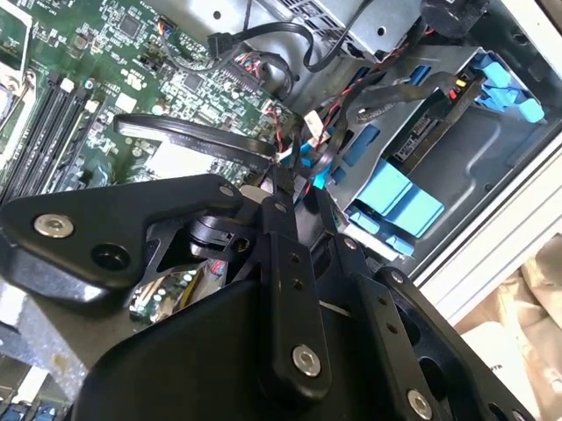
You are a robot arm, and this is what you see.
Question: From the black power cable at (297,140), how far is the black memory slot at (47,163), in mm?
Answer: 206 mm

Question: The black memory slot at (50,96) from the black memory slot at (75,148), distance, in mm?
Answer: 43 mm

